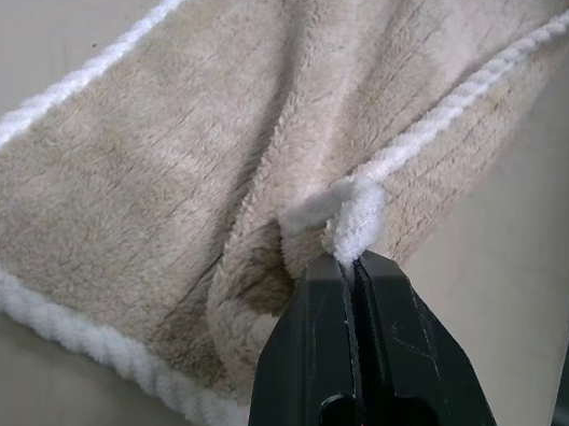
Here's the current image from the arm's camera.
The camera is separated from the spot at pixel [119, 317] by 0.128 m.
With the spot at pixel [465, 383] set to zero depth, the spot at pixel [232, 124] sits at 0.101 m.
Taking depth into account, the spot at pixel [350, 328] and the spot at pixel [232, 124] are 0.110 m apart.
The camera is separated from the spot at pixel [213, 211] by 0.139 m.
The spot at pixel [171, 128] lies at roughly 0.160 m from the camera.
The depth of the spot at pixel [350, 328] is 0.068 m.
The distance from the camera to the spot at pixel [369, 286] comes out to 0.076 m.
